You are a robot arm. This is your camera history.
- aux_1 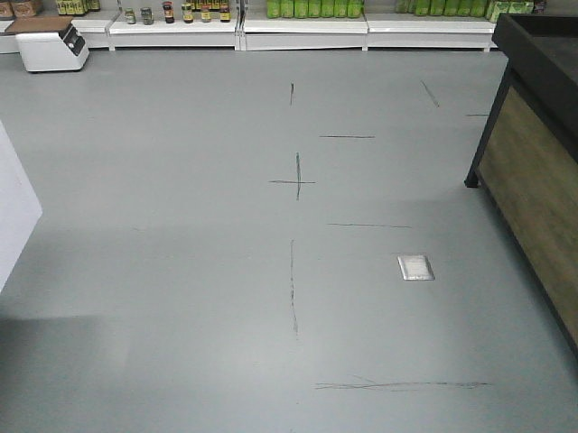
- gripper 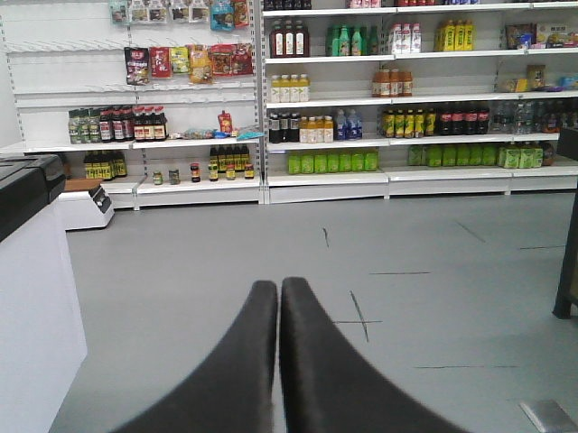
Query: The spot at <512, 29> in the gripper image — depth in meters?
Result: 3.24
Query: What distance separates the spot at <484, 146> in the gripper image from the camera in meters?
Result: 3.42
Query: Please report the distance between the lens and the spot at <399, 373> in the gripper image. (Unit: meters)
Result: 1.49
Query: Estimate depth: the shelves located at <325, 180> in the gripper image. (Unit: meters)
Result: 3.26
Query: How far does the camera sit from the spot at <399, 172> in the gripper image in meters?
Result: 3.39
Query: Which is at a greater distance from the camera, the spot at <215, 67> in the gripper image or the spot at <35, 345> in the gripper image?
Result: spot at <215, 67> in the gripper image
